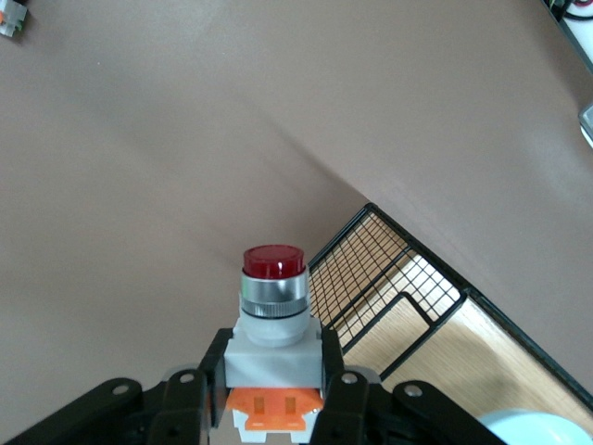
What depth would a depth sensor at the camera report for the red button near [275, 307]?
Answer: 131mm.
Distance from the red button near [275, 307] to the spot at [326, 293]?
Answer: 252mm.
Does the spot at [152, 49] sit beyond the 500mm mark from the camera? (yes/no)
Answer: No.
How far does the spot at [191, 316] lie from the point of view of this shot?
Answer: 483mm.
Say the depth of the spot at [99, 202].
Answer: 436mm.
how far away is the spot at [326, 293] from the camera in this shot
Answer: 376mm.
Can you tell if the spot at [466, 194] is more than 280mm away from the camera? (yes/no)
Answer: Yes.
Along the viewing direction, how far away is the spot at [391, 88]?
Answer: 417mm.
